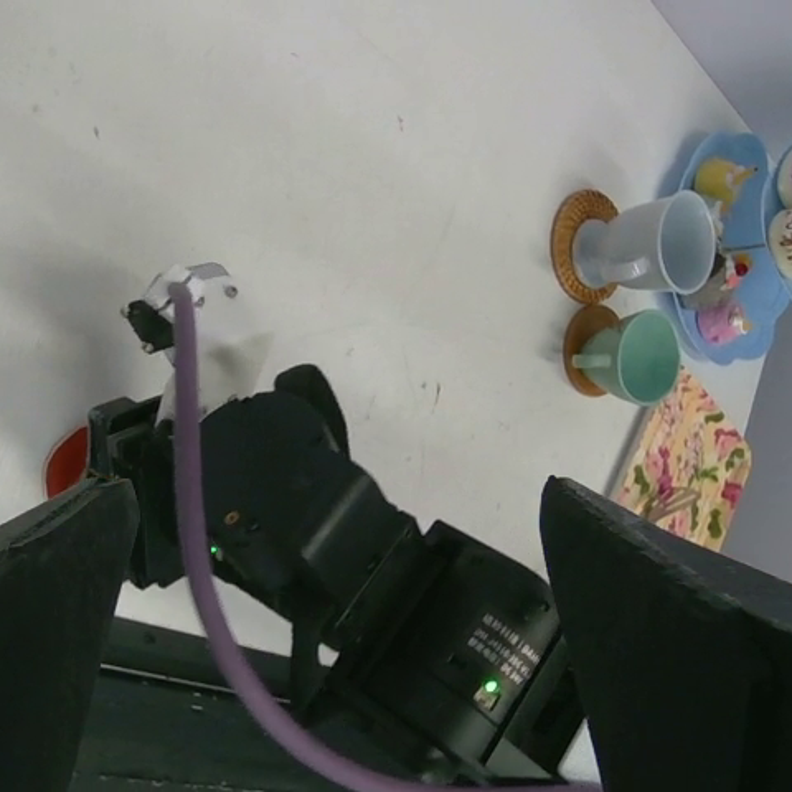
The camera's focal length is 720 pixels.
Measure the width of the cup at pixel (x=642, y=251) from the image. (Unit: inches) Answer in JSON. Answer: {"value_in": 2.9}
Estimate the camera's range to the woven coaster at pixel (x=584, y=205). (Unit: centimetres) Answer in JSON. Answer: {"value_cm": 66.8}
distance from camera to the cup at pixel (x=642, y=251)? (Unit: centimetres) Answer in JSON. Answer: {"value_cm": 59.0}
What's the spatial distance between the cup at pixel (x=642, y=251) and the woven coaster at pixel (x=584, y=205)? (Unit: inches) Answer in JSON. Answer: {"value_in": 4.0}
